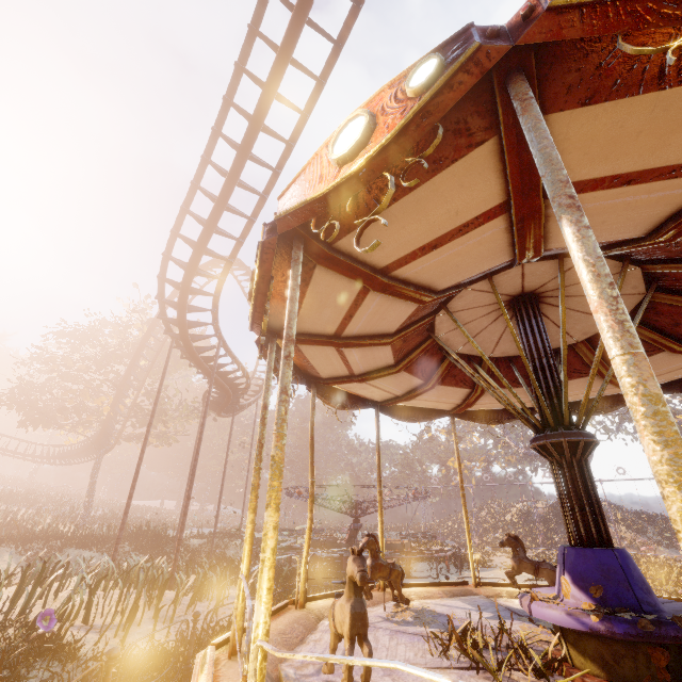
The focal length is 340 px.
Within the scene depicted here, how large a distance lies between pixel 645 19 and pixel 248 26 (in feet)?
34.2

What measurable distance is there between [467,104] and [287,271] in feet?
7.12

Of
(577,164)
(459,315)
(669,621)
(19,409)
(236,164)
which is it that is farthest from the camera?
(19,409)

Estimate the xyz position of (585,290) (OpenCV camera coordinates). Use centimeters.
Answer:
(94, -19, 131)

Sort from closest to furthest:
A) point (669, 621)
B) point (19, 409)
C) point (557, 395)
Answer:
point (669, 621)
point (557, 395)
point (19, 409)

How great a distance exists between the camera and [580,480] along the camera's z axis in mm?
3828

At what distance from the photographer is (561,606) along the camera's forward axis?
319 cm

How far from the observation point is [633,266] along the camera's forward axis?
157 inches

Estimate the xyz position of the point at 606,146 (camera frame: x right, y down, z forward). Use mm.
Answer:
(1770, -1294, 2270)

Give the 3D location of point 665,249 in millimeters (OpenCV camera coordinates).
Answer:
(3236, -909, 3400)

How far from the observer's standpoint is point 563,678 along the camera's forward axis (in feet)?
10.1

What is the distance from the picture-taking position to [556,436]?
398 cm

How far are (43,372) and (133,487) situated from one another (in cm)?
2908

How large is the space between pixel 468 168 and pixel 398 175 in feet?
1.64

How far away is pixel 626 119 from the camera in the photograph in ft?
6.97

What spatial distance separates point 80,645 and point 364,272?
8845 mm

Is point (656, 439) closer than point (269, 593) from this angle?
Yes

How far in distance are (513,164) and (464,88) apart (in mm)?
676

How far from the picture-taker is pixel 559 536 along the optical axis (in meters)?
36.0

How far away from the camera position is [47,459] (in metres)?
38.2

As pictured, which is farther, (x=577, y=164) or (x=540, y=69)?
(x=577, y=164)

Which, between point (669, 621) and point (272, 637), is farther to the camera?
point (272, 637)

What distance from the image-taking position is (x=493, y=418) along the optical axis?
8.05 m
